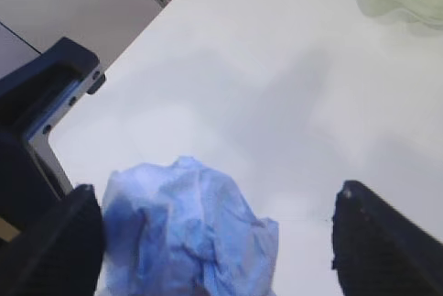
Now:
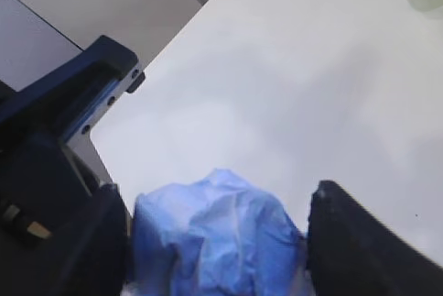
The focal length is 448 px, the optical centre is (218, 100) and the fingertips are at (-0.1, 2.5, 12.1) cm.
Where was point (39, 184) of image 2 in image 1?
[5, 182]
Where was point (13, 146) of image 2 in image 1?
out of view
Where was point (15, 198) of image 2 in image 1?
out of view
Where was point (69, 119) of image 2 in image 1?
[30, 119]
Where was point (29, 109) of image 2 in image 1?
out of view
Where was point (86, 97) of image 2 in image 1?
[47, 98]
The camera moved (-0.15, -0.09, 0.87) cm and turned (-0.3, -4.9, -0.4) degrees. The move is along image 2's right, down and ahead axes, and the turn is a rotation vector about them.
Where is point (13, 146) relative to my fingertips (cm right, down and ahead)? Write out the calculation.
In image 1: out of view, so can't triangulate
Estimated depth: about 18.0 cm
Right of the camera = (x - centre x) * depth / focal length = (13 - 218) * 18.0 / 448 = -8.2 cm
Down from the camera = (y - centre y) * depth / focal length = (146 - 100) * 18.0 / 448 = 1.8 cm
Offset = (right, down, depth) - fingertips = (-8.2, 1.8, 18.0) - (-0.1, 2.5, 12.1) = (-8.1, -0.7, 5.9) cm
Would closing now pinch that exact spot? no
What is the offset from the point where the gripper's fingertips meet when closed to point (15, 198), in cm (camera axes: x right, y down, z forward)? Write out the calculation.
In image 1: out of view, so can't triangulate
Estimated depth: about 16.6 cm
Right of the camera = (x - centre x) * depth / focal length = (15 - 218) * 16.6 / 448 = -7.5 cm
Down from the camera = (y - centre y) * depth / focal length = (198 - 100) * 16.6 / 448 = 3.6 cm
Offset = (right, down, depth) - fingertips = (-7.5, 3.6, 16.6) - (-0.1, 2.5, 12.1) = (-7.4, 1.1, 4.5) cm
Would closing now pinch that exact spot? no
